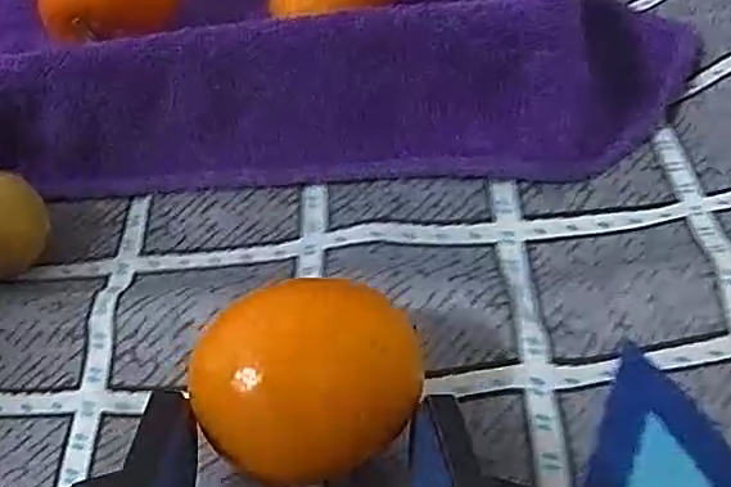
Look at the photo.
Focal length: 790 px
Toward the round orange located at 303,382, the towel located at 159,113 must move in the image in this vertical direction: down.
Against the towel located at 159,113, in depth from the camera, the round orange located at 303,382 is closer.
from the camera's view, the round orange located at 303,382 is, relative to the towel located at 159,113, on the right.
